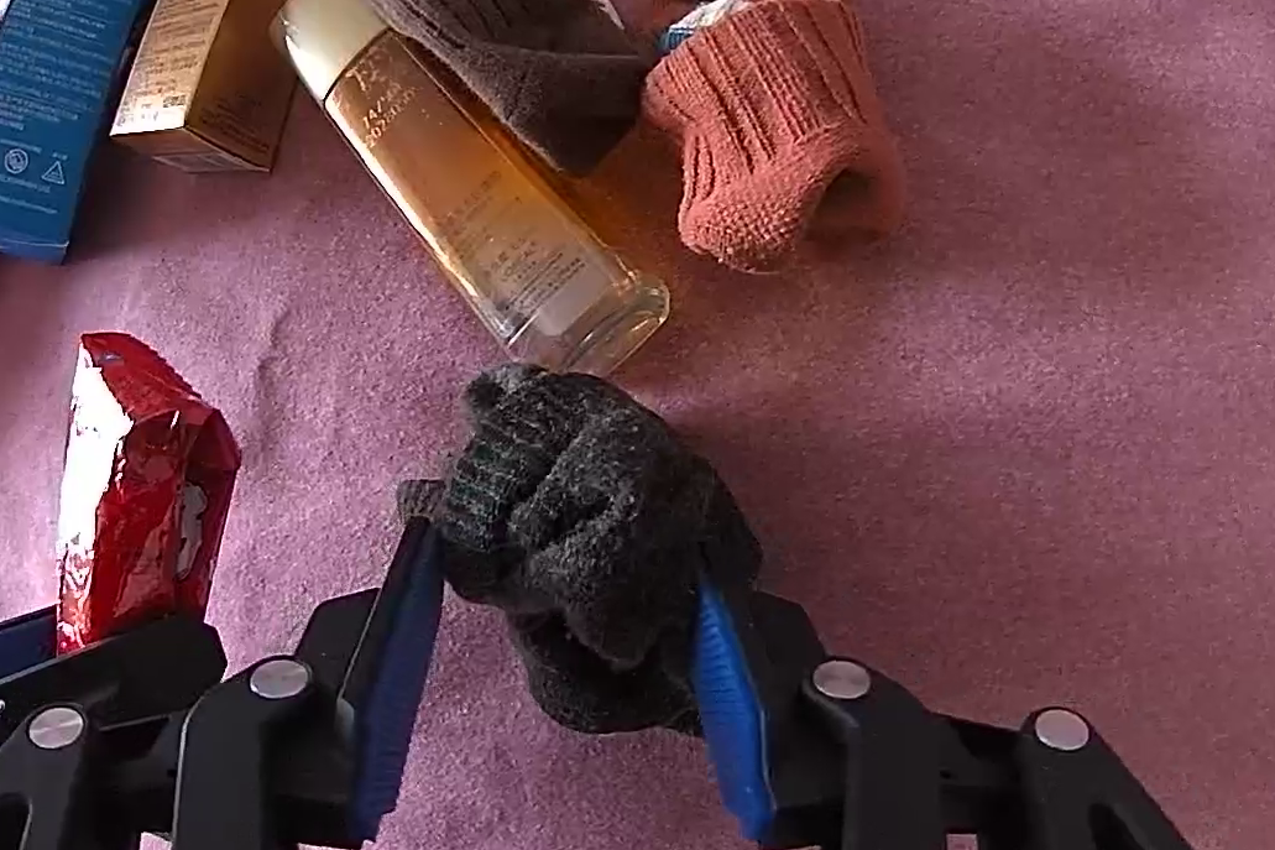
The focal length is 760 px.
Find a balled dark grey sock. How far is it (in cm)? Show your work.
Pixel: (575, 517)
Endpoints: (506, 614), (708, 464)
Size in pixels = sqrt((708 - 506)^2 + (614 - 464)^2) = 252 px
Real size ≈ 3.8 cm
Distance = focal length * real size / size in pixels = 760 * 3.8 / 252 = 11.5 cm
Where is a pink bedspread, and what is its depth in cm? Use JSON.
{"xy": [1166, 433], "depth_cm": 11.5}
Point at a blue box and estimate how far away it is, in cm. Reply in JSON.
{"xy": [47, 87], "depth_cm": 18.8}
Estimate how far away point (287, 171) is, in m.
0.20
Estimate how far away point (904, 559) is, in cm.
12.9
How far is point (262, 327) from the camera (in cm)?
18.7
